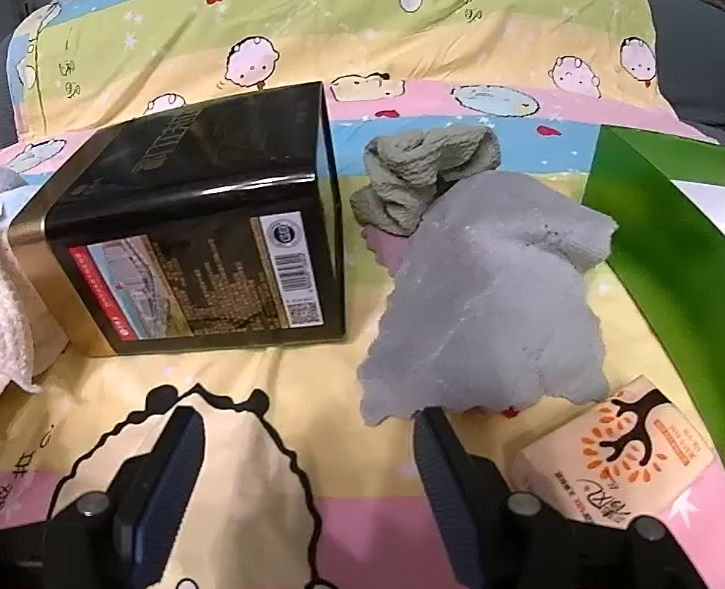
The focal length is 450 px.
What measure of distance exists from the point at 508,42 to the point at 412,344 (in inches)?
20.11

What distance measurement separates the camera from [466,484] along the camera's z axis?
0.08 meters

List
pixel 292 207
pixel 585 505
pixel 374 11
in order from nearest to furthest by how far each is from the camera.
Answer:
pixel 585 505, pixel 292 207, pixel 374 11

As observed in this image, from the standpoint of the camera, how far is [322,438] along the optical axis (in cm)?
18.0

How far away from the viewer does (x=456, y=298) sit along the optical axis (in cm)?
18.5

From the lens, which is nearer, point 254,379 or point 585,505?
point 585,505

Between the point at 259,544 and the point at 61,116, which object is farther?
the point at 61,116

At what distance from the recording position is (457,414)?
0.18m

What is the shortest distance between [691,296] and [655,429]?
76mm

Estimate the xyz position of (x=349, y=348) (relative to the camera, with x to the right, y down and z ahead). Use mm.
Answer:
(-6, 26, 216)

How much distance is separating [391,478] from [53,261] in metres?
0.17

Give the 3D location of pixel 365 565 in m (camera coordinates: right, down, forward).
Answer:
(0.003, 0.096, 0.139)

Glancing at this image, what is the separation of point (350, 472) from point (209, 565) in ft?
0.22

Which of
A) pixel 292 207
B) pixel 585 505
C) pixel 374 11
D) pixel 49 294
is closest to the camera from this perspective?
pixel 585 505

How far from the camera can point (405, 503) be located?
158 millimetres

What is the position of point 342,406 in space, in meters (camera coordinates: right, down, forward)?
(-0.008, 0.049, 0.192)

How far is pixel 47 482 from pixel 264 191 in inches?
6.52

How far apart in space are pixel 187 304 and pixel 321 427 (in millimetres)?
79

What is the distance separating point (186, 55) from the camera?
19.87 inches

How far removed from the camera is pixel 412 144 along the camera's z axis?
22.0cm

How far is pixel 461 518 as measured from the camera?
78mm

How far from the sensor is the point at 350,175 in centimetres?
33.9
